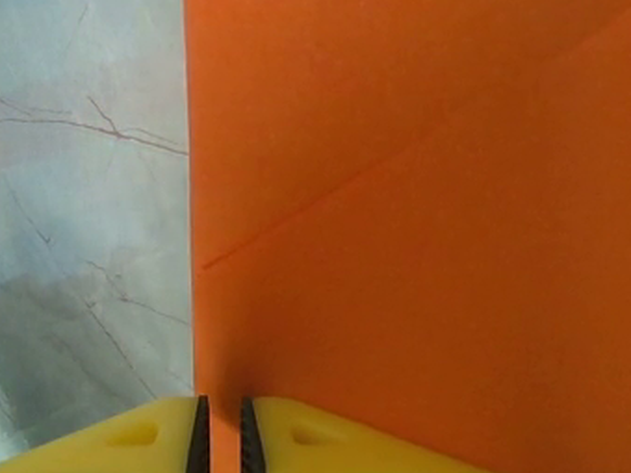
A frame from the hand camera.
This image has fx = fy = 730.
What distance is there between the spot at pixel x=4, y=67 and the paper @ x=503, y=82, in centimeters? About 9.0 centimeters.
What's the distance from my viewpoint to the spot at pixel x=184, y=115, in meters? About 0.087 meters.
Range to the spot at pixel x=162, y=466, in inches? About 2.8 inches.
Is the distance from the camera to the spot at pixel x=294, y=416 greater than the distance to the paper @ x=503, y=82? Yes.
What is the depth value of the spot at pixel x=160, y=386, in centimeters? About 11.7 centimeters.
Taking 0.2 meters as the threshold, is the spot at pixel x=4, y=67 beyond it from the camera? No.
